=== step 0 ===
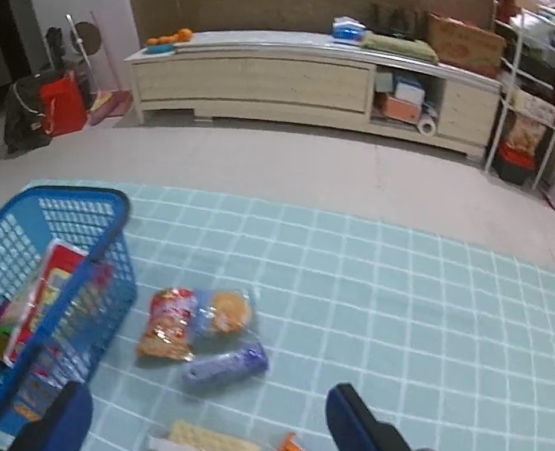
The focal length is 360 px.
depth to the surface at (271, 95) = 59.9 inches
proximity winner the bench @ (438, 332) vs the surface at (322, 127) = The bench @ (438, 332)
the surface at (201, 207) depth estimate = 19.7 inches
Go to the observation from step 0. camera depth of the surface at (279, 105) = 60.8 inches
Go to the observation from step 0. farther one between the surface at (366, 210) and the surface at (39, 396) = The surface at (366, 210)
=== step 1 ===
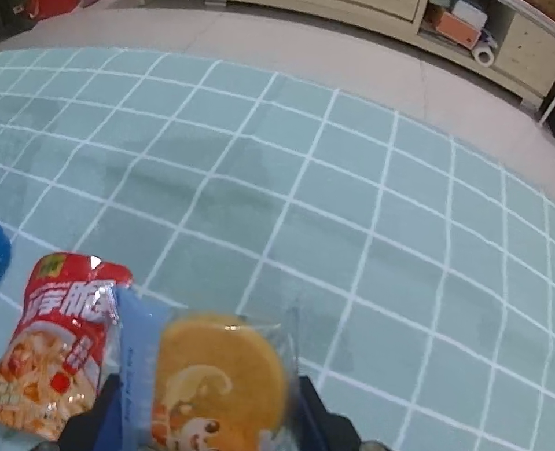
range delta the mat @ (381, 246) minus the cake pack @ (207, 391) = 3.7 inches
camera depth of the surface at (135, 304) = 4.1 inches
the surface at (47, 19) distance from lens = 50.1 inches
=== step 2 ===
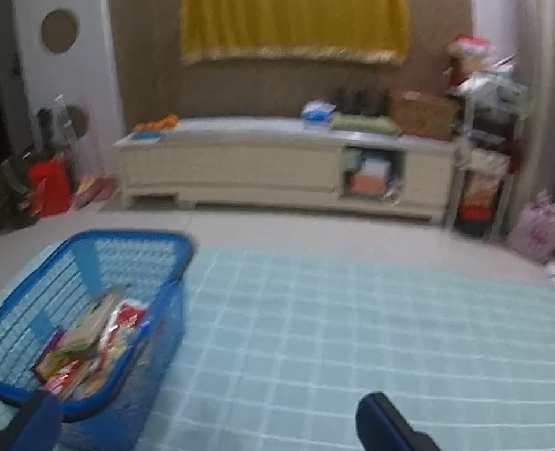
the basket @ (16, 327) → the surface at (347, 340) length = 15.6 inches
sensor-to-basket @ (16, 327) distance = 11.3 inches
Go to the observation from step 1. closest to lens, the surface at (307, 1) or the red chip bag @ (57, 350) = The red chip bag @ (57, 350)
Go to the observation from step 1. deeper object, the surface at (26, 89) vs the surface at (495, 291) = The surface at (26, 89)
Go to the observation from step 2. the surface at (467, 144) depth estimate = 59.3 inches
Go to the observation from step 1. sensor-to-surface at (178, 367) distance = 3.6 inches
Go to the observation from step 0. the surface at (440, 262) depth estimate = 17.2 inches
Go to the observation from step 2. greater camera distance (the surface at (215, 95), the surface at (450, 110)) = The surface at (215, 95)
